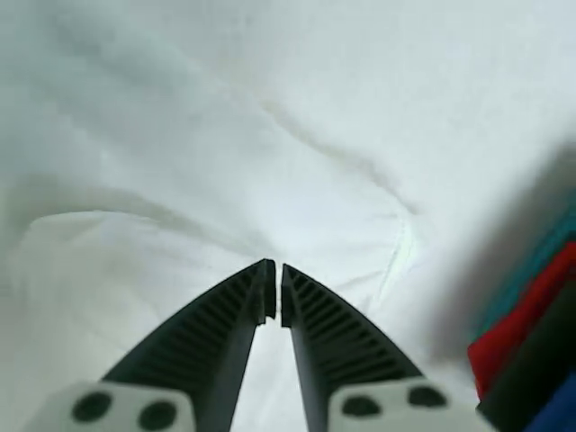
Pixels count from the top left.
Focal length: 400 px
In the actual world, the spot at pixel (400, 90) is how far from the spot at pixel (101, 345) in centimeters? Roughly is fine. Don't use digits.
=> nineteen centimetres
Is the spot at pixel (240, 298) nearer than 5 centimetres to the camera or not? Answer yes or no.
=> no
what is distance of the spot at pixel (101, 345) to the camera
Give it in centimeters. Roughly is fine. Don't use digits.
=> twenty-one centimetres
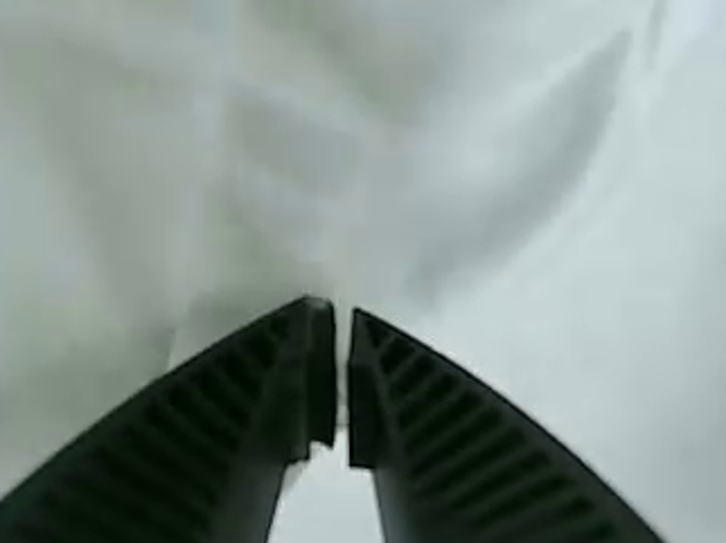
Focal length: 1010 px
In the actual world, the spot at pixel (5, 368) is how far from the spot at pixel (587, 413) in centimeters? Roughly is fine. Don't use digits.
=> eight centimetres
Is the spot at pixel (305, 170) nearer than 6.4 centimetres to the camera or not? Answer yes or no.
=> no
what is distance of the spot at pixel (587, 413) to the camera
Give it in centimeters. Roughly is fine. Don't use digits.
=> fifteen centimetres
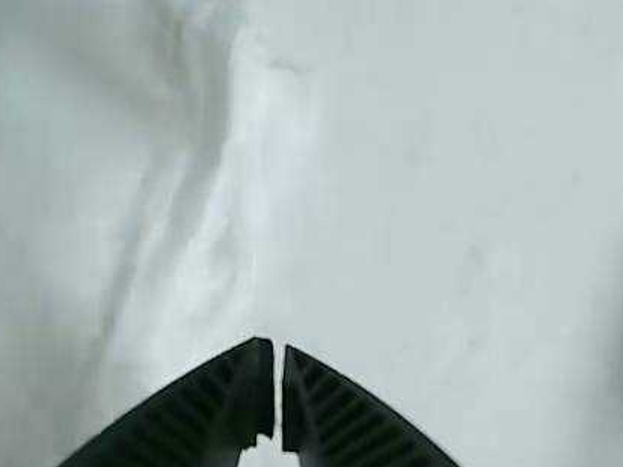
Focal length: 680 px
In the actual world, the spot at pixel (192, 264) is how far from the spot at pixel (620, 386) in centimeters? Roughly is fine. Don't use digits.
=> fourteen centimetres
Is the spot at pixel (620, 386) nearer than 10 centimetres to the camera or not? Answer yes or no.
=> no
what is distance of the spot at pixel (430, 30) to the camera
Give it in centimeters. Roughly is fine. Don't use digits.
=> twenty centimetres
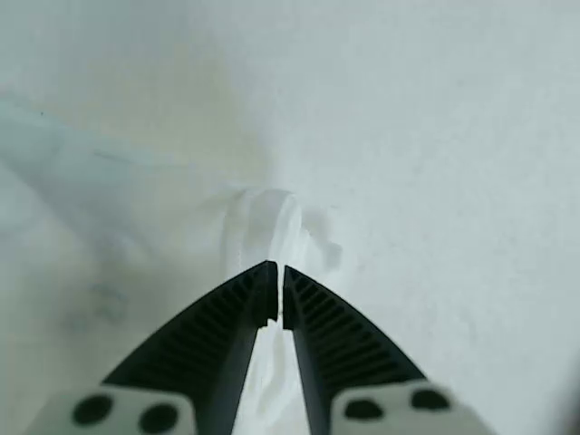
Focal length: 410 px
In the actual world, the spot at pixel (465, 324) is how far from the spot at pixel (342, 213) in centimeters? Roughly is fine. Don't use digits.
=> eight centimetres
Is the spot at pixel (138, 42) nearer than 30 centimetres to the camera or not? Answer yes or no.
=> yes
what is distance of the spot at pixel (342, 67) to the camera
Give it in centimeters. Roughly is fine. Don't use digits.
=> nineteen centimetres
